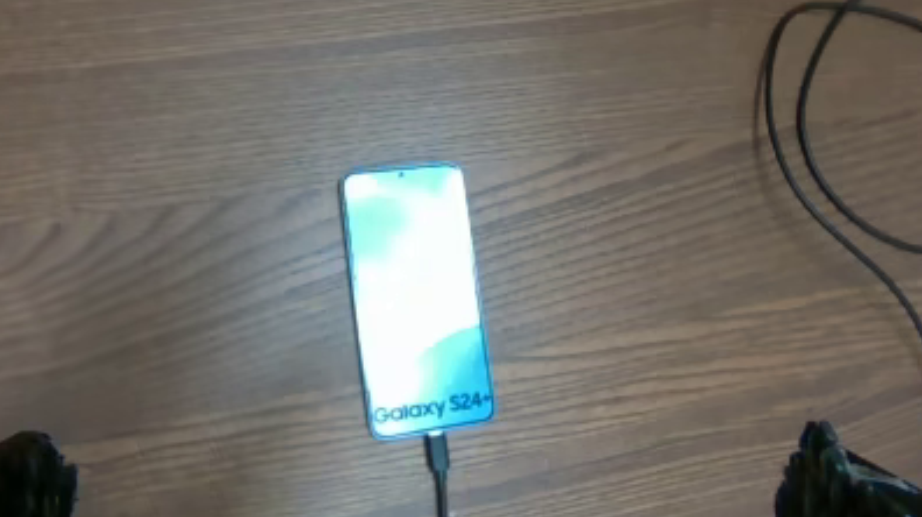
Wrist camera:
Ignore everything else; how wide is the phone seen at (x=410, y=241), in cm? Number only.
7.6
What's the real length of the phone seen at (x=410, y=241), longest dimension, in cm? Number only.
15.6
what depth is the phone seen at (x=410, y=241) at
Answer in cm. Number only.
45.9
